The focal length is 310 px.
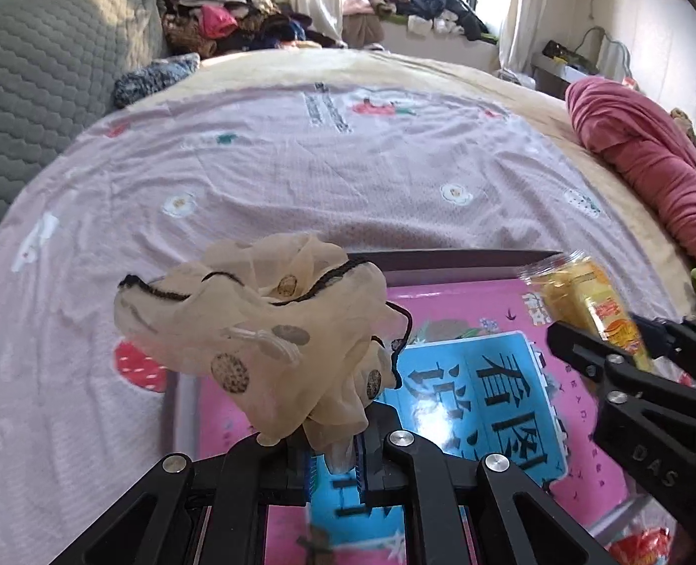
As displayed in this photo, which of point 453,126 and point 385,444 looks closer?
point 385,444

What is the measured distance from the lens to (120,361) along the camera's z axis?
16.3cm

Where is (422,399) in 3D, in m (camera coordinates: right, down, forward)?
(0.045, 0.069, 0.169)

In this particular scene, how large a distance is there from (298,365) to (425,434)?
0.405ft

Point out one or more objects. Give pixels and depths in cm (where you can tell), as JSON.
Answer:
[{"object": "beige scrunchie", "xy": [261, 335], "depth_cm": 6.7}, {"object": "lilac sheet", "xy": [290, 167], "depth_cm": 29.8}, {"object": "grey quilted headboard", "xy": [17, 87]}, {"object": "rolled pink blanket", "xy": [649, 167]}]

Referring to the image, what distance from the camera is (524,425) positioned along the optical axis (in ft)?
0.522

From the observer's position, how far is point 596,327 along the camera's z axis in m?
0.110

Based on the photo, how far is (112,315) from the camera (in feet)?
0.595

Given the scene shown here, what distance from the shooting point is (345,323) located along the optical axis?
0.076 m

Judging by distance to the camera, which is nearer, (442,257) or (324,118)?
(442,257)

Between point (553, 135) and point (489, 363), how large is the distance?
699mm

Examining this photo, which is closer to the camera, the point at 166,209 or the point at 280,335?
the point at 280,335

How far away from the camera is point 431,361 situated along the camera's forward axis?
0.608 ft

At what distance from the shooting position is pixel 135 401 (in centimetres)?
14.9

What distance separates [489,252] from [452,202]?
0.086 metres

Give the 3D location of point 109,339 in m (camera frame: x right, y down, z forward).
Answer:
(-0.170, 0.039, 0.170)

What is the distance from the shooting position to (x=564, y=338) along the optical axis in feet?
0.399

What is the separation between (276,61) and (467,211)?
91.8 cm
